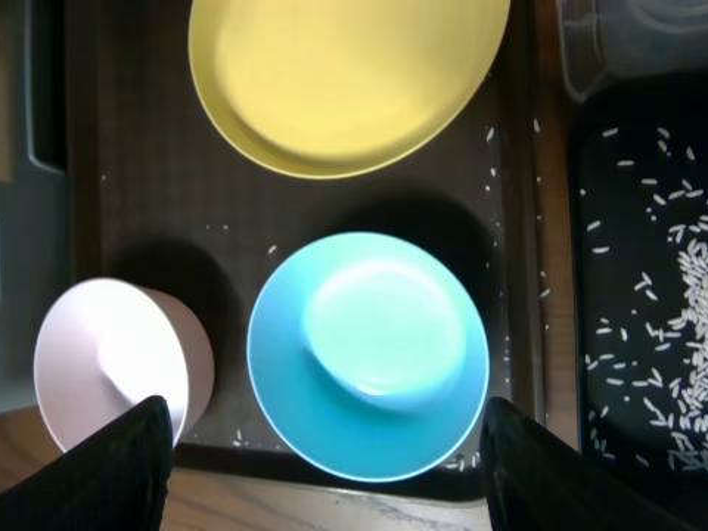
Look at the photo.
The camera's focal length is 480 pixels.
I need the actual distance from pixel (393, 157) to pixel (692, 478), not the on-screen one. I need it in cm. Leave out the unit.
21.1
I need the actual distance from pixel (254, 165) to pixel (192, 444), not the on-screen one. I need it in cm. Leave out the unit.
18.8
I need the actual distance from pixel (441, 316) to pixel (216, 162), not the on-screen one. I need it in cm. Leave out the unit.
17.1
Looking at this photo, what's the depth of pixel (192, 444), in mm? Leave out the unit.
312
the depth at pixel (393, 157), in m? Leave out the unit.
0.260
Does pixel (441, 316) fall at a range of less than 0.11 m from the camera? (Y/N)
N
